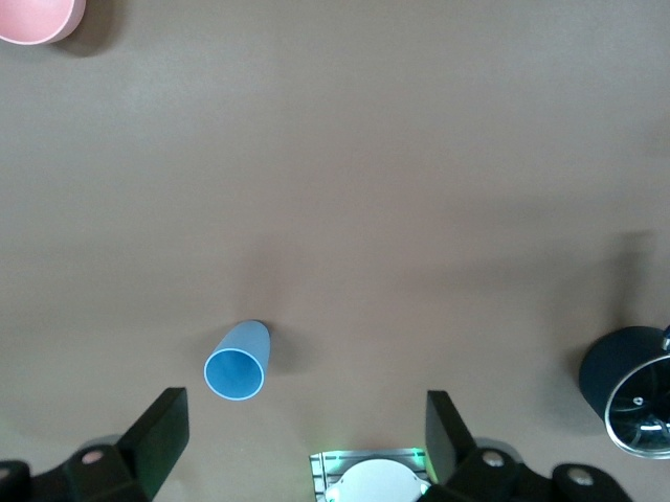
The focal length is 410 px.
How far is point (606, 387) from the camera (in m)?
0.550
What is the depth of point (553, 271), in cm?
57.2
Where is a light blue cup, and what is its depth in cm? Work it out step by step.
Pixel: (236, 366)
Endpoints: (219, 394), (266, 328)
Size in the image = √((266 − 219)² + (394 − 328)²) = 81 px
Actual size ≈ 11.2 cm
Distance from the camera = focal length × actual size ÷ size in the image = 410 × 11.2 ÷ 81 = 56.7 cm
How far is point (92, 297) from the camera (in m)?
0.612
